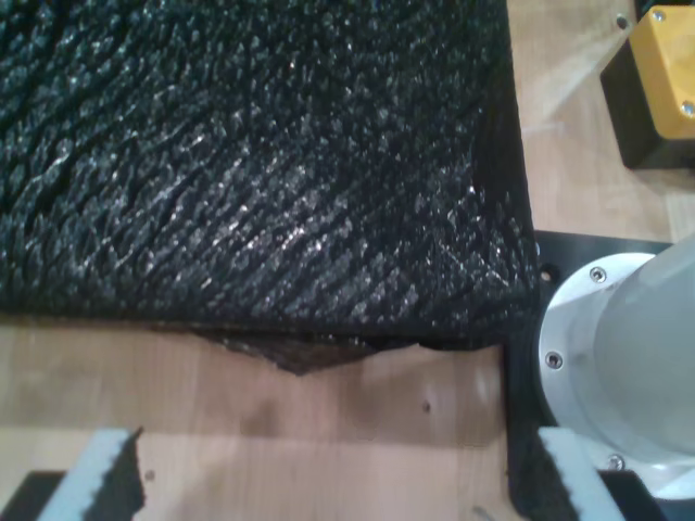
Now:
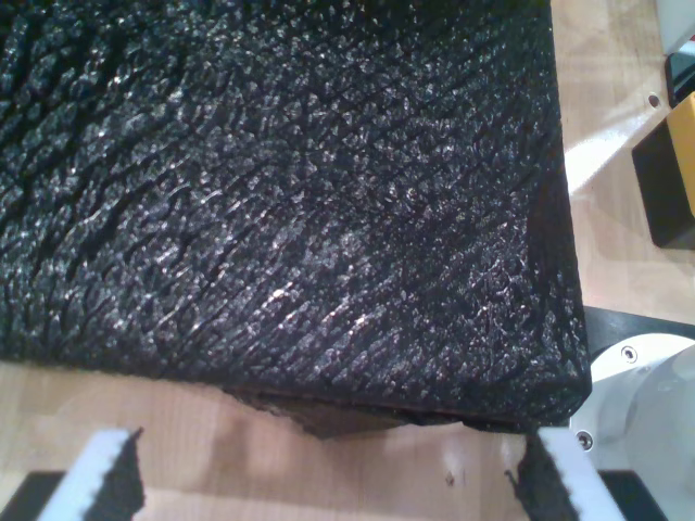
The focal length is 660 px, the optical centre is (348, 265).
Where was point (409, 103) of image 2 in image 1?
[353, 40]
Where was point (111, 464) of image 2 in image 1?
on the gripper
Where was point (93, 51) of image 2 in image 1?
[41, 16]
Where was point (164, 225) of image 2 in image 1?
[114, 174]
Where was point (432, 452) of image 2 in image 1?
[407, 382]
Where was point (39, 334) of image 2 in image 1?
[5, 287]
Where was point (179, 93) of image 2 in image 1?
[124, 49]
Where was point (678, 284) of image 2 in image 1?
[650, 204]
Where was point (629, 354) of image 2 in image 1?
[598, 274]
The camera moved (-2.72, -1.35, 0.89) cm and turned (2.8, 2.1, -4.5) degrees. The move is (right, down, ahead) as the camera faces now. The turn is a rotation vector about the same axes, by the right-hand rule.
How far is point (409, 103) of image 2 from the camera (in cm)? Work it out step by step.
Same point in image 1: (353, 40)
Lens distortion: small
With the camera's turn undone = (353, 40) rotated by (-2.8, -2.1, 4.5) degrees = (345, 76)
Parallax in x = 345 - 409 = -64 px
Pixels from centre = 345 - 348 = -3 px
Depth = (focal length * move right - pixels from centre * move ahead) / parallax = (660 * (-2.72) - (-3) * 0.89) / (-64) = (-1795.2 - (-2.67)) / (-64) = -1792.53 / (-64) = 28.0 cm
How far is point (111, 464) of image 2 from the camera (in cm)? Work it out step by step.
Same point in image 1: it moves with the camera, so can't triangulate
Estimated depth ≈ 11.5 cm
